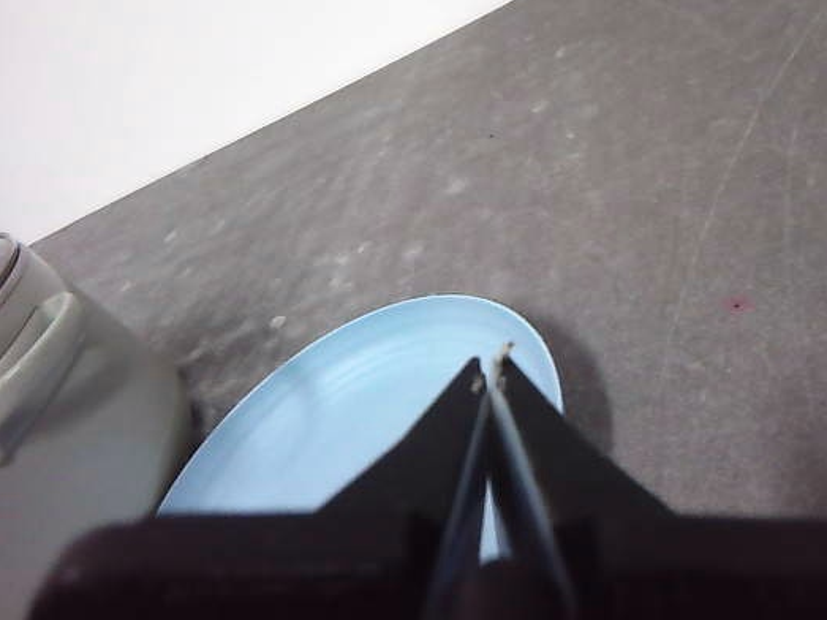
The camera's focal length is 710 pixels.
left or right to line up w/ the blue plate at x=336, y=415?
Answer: left
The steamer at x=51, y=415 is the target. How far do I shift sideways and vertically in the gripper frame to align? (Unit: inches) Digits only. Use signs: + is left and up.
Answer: (6.8, -3.7)
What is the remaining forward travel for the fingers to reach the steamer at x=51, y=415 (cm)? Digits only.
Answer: 12.2
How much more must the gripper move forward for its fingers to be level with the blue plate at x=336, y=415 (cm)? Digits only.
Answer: 18.1
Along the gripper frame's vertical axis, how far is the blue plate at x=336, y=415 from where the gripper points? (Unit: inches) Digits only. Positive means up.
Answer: -5.4
